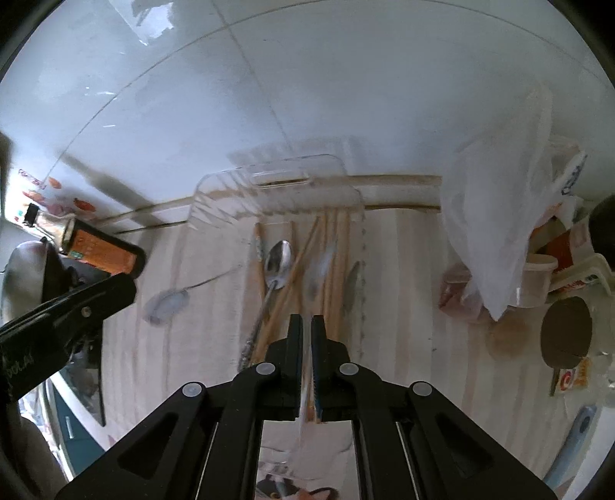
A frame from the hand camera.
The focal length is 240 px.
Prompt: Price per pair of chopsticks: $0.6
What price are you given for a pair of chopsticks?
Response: $0.6 per pair

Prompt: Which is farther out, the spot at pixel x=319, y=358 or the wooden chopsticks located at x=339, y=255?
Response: the wooden chopsticks located at x=339, y=255

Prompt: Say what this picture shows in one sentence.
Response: It shows a black gripper over a clear container of utensils on a wooden counter, with a plastic bag and other items around it.

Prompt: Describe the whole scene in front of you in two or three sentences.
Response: I'm looking down at a light wooden surface with a clear plastic container holding spoons and wooden sticks. Behind it is a pale, shiny tiled wall, and a translucent plastic bag and some containers sit on the right. My dark gripper fingers reach in from the bottom, and more dark objects are on the left.

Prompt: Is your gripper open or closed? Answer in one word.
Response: Closed

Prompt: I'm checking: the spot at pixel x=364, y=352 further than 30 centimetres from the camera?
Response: no

